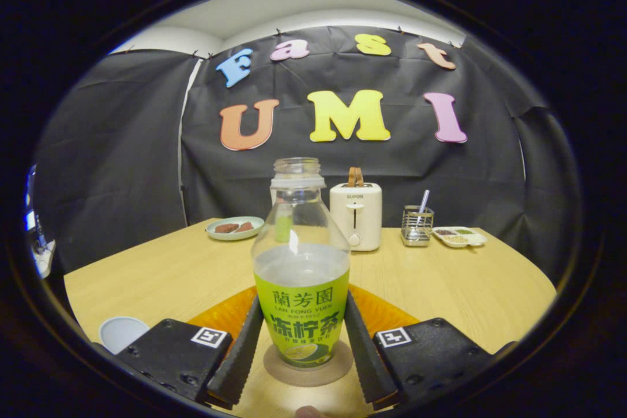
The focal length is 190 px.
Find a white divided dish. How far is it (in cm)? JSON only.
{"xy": [459, 237], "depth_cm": 38.6}
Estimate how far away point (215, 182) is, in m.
0.822
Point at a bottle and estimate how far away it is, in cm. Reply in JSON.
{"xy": [302, 247], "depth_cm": 10.0}
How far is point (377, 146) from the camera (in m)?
0.619
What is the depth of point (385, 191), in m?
0.641
